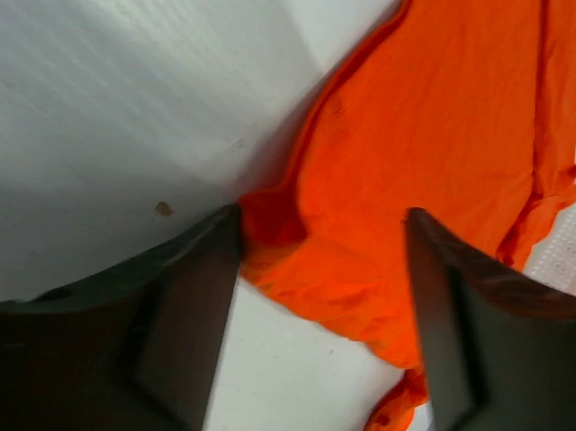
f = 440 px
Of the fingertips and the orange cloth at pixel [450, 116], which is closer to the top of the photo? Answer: the orange cloth at pixel [450, 116]
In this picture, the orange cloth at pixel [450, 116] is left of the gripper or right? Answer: right
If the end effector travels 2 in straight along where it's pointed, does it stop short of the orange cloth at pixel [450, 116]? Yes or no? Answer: yes
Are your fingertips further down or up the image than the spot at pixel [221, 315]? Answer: up
